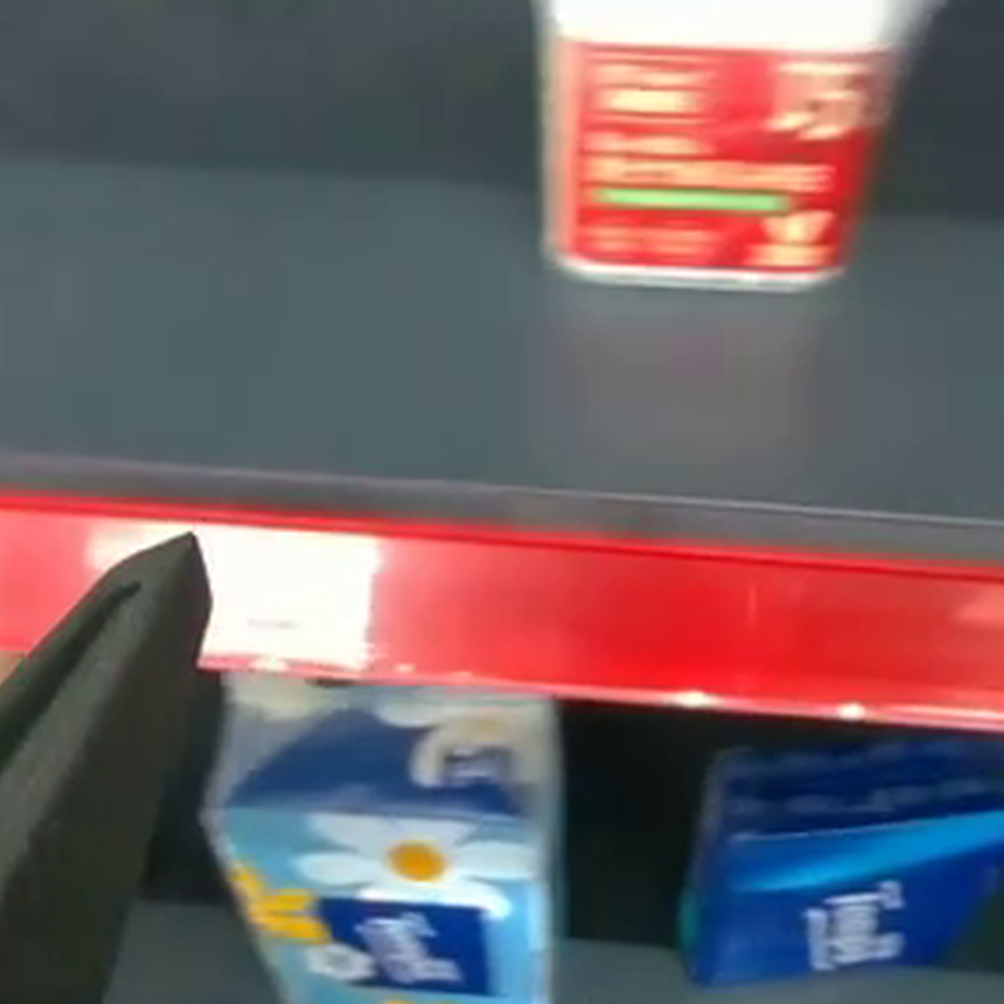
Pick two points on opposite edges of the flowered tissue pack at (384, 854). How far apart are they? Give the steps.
Actual span ≈ 13.8 cm
Opposite edges: (215, 842), (554, 867)
Span in the image = √((554 − 215)² + (867 − 842)²) = 340 px
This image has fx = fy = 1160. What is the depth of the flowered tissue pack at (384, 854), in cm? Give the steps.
Distance = focal length × actual span ÷ span in the image = 1160 × 13.8 ÷ 340 = 47.1 cm
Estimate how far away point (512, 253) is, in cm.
33.1
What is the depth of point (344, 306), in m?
0.314
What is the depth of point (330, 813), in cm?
45.6
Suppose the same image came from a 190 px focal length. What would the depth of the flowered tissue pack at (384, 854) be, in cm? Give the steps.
Distance = focal length × actual span ÷ span in the image = 190 × 13.8 ÷ 340 = 7.7 cm
